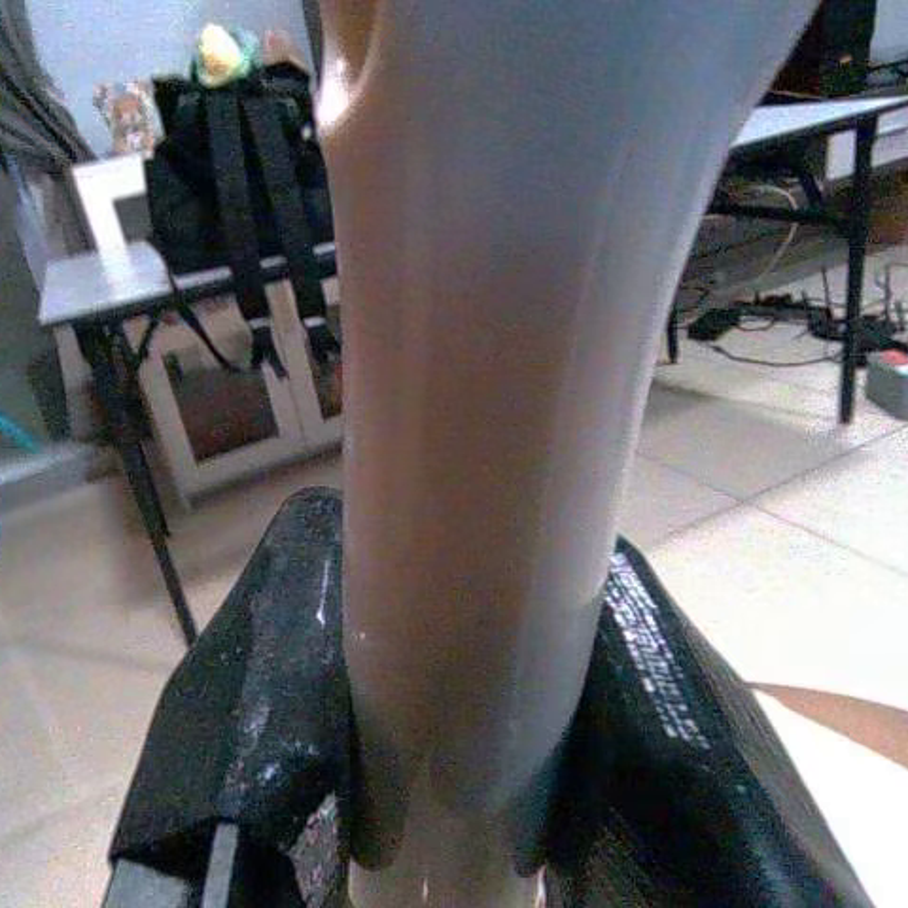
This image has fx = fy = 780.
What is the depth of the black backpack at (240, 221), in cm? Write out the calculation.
Physical span ≈ 34.1 cm
Endpoints: (224, 88), (259, 363)
Apparent span = sqrt((259 - 224)^2 + (363 - 88)^2) = 277 px
Depth = focal length * physical span / apparent span = 780 * 34.1 / 277 = 96.0 cm
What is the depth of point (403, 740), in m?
0.061
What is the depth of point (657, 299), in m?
0.064
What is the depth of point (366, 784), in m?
0.066
